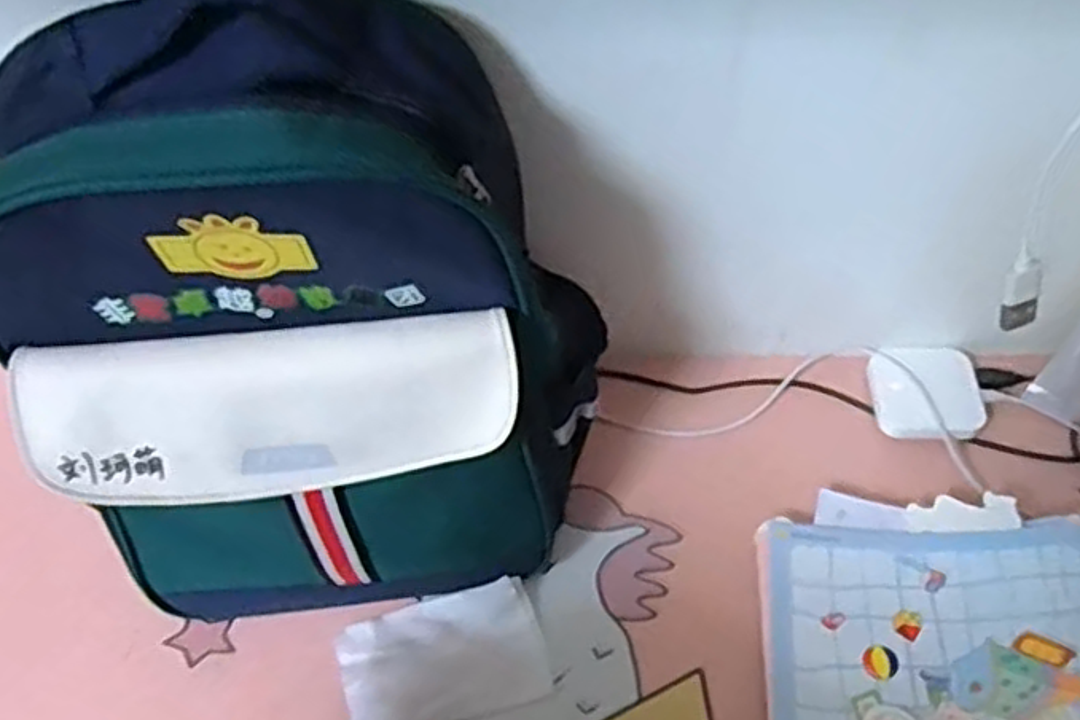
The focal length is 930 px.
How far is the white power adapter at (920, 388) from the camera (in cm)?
68.5
